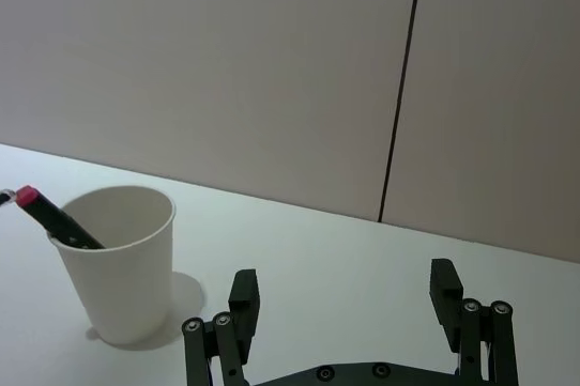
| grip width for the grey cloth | No grey cloth visible. |
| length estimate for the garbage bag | No garbage bag in view. |
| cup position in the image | (115, 266) |
